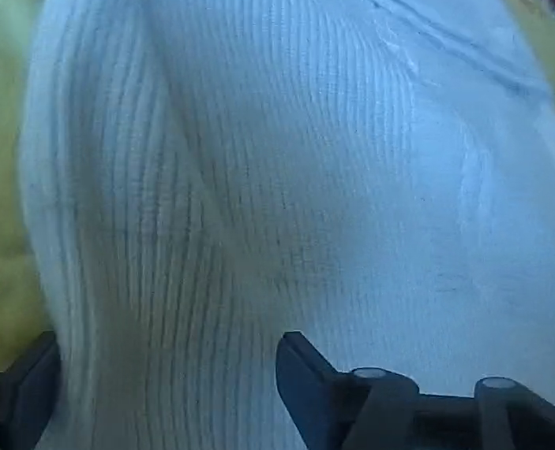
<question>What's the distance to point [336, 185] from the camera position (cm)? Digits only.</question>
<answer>25.1</answer>
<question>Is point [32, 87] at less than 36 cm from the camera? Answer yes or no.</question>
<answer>Yes</answer>
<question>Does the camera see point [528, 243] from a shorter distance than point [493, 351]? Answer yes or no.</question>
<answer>No</answer>
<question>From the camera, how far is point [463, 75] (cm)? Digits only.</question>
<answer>42.7</answer>
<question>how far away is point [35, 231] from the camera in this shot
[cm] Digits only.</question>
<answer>13.6</answer>
